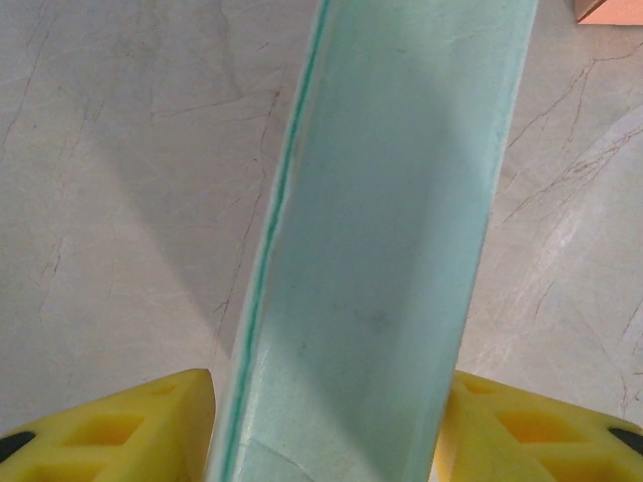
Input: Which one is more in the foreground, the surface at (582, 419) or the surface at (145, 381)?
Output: the surface at (582, 419)
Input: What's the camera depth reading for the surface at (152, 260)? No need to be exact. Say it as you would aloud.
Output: one hundred seventy-seven millimetres
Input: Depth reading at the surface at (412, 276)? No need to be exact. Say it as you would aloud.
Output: seventy-one millimetres
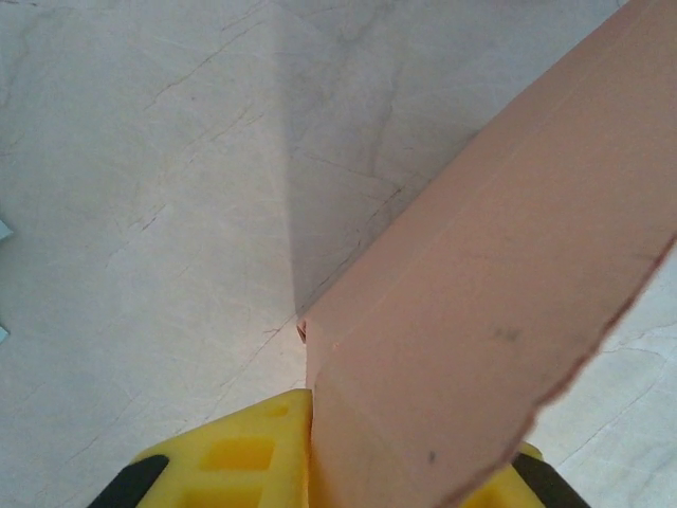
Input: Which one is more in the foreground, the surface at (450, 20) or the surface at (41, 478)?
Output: the surface at (41, 478)
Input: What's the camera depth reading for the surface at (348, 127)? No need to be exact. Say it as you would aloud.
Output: two hundred sixteen millimetres
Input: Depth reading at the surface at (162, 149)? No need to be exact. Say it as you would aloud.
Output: one hundred ninety-seven millimetres
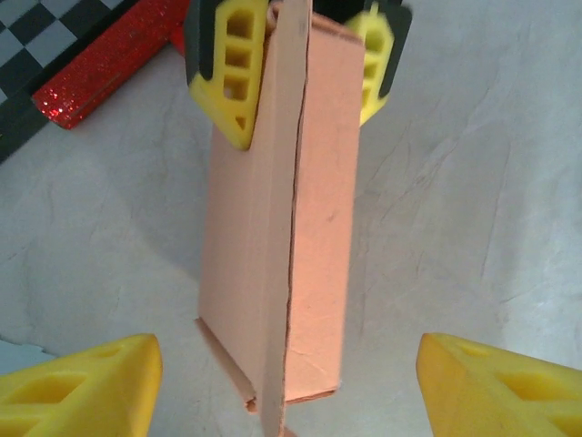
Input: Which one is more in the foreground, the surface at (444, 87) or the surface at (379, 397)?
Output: the surface at (379, 397)
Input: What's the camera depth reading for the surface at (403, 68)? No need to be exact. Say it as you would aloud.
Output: two hundred eighty-six millimetres
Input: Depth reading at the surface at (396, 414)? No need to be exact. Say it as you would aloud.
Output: two hundred eight millimetres
